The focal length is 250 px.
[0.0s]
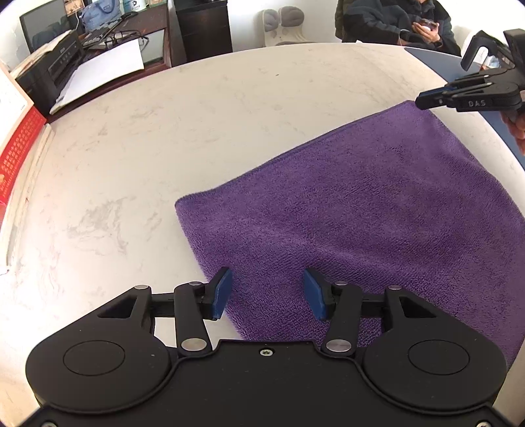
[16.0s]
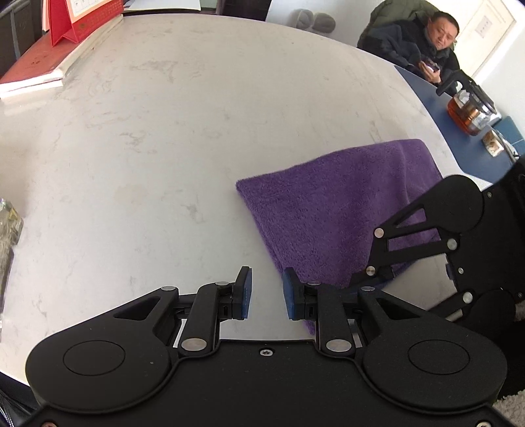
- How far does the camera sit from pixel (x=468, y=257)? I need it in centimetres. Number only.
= 11.7
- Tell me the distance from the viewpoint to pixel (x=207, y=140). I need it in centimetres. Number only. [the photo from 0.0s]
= 24.7
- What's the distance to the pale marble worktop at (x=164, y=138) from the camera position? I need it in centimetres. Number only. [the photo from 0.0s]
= 25.4
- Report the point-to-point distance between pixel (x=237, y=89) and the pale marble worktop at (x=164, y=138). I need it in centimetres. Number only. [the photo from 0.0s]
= 11.7
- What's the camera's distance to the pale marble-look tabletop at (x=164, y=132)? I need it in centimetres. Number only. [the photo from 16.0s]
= 24.9
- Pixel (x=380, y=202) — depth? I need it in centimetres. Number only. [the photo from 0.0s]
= 19.6
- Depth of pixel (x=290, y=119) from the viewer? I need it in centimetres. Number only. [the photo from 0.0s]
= 25.9
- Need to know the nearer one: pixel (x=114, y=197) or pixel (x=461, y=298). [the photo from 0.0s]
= pixel (x=461, y=298)
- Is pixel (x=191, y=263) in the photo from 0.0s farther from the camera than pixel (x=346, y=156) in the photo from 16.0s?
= no
